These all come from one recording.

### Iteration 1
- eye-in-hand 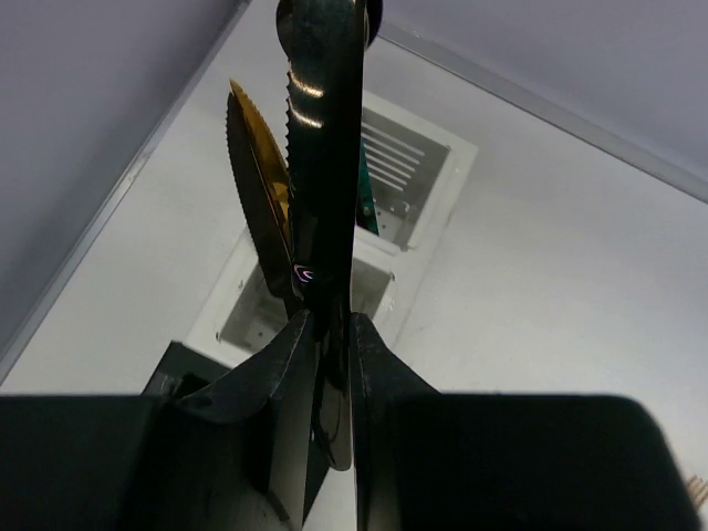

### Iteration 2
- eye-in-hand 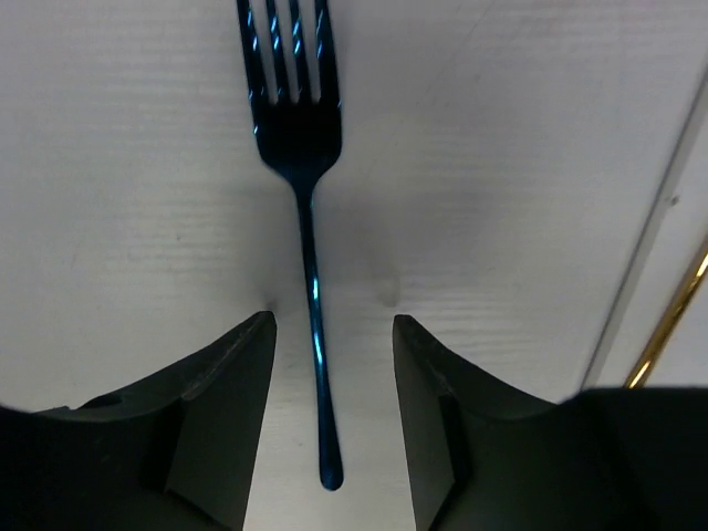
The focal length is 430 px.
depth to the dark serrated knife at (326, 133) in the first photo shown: 10.8 centimetres
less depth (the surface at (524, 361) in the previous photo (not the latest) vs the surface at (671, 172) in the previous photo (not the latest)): the surface at (524, 361) in the previous photo (not the latest)
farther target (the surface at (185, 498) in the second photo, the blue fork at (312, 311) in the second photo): the blue fork at (312, 311) in the second photo
